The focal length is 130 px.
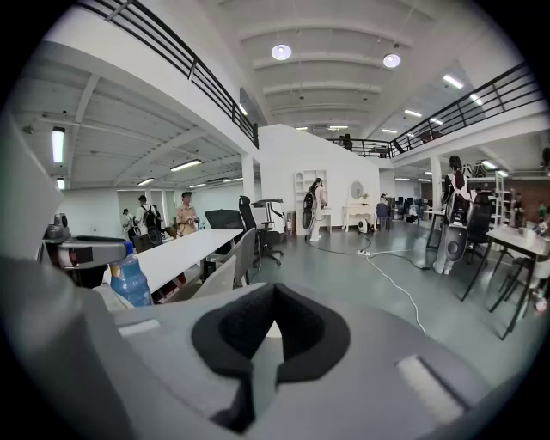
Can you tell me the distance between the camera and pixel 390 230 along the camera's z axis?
3.274m

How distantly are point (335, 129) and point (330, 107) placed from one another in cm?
187.3

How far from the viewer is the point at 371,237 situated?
2904 millimetres

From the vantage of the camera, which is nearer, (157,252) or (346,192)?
(157,252)

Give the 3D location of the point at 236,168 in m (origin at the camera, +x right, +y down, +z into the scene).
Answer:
(-1.721, -2.225, 5.364)

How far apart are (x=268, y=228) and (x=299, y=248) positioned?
3.620ft

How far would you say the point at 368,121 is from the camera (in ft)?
18.459

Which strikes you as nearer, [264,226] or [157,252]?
[157,252]

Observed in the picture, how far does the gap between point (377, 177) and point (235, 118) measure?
4.723 metres

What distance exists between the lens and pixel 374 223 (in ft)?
11.151

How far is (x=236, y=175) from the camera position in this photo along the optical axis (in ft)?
18.774

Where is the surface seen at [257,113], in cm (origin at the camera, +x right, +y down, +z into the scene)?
(-90.5, -516.8, 528.4)

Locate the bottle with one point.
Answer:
(131, 279)

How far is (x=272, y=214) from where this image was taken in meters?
3.072

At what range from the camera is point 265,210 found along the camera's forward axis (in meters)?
2.931

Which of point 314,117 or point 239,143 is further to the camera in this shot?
point 314,117

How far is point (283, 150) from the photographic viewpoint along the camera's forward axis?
156.26 inches

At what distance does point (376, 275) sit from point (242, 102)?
8100 mm
